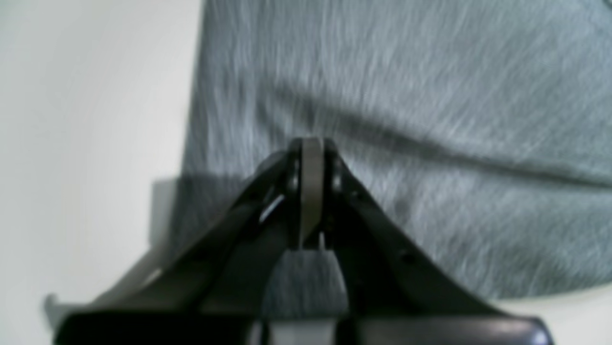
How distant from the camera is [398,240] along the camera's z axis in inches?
2.71

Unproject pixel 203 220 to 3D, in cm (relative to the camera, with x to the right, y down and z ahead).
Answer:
(-5.3, 2.2, 12.8)

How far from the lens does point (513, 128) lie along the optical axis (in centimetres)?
16.0

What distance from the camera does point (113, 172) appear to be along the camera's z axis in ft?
0.43

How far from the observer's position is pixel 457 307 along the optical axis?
5.1 centimetres

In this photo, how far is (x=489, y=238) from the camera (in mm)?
140

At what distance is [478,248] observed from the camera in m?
0.14

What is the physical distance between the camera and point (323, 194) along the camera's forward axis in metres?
0.10

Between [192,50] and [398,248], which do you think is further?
[192,50]

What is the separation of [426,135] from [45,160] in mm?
204

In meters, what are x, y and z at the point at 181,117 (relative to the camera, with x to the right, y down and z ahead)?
(-0.071, -0.032, 0.142)

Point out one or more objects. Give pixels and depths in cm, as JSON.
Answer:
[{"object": "fabric", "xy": [429, 96], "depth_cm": 16.0}]

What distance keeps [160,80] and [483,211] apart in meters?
0.20

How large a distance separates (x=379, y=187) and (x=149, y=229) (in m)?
0.12

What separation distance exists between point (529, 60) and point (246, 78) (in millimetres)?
190

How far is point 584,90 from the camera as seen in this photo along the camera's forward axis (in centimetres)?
17.4

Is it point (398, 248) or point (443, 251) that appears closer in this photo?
point (398, 248)
